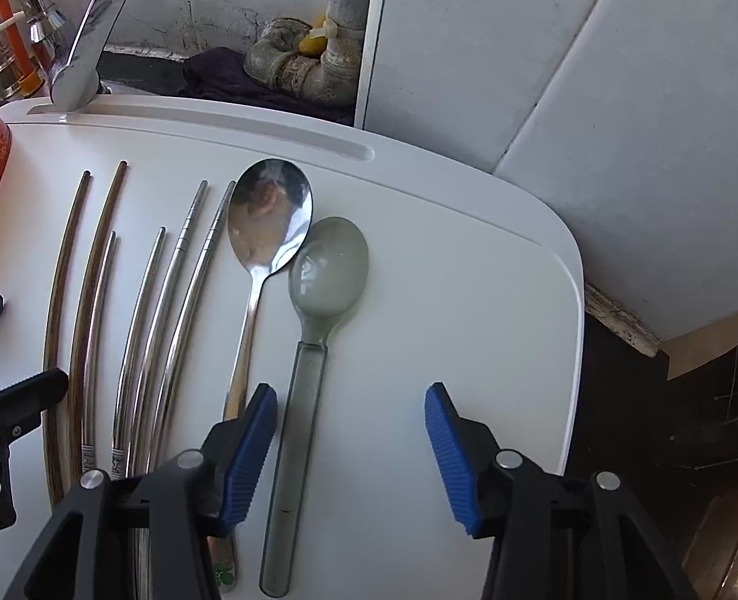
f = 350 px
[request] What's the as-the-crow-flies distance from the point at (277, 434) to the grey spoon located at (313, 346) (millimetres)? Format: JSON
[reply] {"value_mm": 36}
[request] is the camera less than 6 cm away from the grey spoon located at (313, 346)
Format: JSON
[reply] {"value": false}
